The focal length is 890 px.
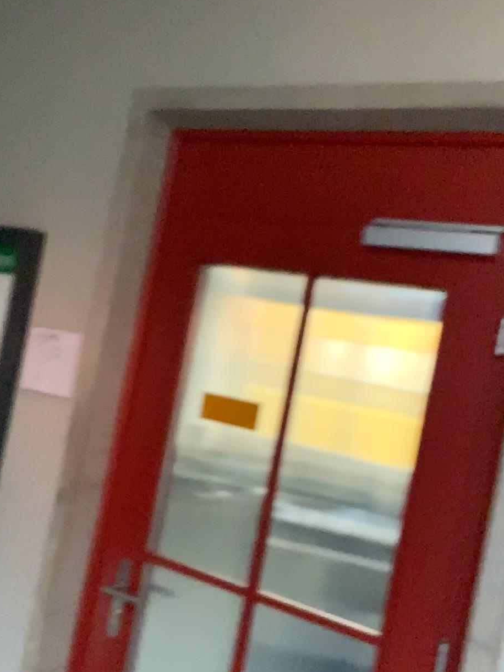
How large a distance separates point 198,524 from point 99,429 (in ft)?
1.35

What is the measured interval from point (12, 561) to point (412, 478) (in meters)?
1.35

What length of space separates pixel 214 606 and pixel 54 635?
54cm

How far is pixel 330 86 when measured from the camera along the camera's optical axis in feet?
7.76

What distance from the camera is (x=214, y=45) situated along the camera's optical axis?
2608 mm

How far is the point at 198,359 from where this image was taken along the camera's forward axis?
2.76 m

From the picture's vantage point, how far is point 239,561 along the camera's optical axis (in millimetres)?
2427

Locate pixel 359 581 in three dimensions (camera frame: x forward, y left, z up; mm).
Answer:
(2195, -266, -610)

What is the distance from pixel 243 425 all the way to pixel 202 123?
895 millimetres

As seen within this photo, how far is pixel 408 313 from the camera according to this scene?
2226mm

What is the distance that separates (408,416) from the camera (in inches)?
86.1

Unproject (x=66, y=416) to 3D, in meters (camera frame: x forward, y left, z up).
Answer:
(2.70, 0.57, -0.25)

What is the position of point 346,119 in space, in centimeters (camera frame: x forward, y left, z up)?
(237, -25, 57)

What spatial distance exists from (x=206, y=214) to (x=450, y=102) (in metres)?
0.80

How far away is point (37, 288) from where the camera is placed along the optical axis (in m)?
2.86

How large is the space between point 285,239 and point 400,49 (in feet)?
1.89

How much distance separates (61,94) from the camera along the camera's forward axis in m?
2.92

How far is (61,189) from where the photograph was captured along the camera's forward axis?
286cm
